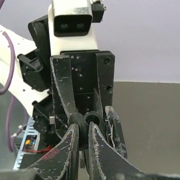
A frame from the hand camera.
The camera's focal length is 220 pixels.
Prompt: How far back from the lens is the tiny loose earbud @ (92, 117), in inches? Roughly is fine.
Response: 9 inches

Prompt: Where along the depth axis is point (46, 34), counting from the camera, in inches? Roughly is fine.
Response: 12 inches

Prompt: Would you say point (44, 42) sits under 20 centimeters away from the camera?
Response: no

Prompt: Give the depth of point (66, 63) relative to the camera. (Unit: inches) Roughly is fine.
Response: 10 inches

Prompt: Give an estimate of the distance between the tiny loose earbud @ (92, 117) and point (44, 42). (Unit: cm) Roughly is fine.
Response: 15 centimeters

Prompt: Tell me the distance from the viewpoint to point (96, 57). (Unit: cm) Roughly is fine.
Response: 25 centimeters

